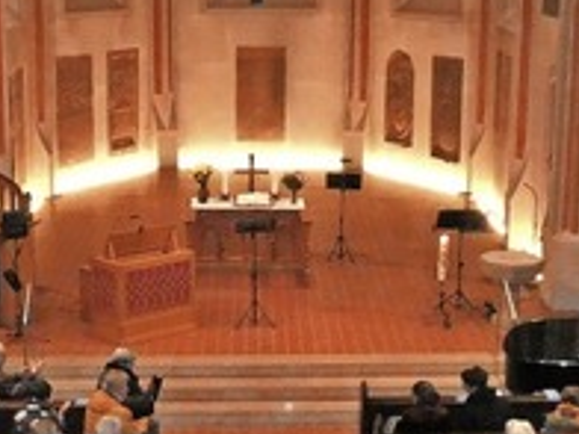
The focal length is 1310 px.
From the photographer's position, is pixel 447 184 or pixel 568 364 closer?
pixel 568 364

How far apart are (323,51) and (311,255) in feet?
21.3

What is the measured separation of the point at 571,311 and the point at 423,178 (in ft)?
22.8

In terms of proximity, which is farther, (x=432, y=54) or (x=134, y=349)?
(x=432, y=54)

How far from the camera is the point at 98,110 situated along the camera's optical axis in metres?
22.4

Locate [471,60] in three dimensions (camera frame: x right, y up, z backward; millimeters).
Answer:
(2863, 2477, -20763)

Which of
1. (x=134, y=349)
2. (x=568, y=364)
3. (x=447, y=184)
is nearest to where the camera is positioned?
(x=568, y=364)

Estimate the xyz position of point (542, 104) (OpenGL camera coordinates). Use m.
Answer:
(3.31, 1.47, -17.27)

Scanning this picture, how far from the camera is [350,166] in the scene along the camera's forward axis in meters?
23.4

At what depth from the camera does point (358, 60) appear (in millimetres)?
23146

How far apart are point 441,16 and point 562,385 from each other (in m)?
10.8

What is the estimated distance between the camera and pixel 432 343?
14.5m

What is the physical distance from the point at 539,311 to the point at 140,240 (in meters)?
4.82

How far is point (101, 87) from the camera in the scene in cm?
2240

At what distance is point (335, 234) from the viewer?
1916 centimetres

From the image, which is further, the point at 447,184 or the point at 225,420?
the point at 447,184

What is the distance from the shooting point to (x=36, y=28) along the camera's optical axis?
795 inches

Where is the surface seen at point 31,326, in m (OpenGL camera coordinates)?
(-2.95, -1.25, -14.86)

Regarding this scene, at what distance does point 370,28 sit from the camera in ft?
75.5

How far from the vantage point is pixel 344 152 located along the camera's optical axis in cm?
2375

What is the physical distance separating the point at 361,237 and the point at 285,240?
2.21 metres

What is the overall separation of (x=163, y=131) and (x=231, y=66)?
1.73 meters

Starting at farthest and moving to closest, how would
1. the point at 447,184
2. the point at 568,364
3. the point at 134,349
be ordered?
the point at 447,184 > the point at 134,349 > the point at 568,364
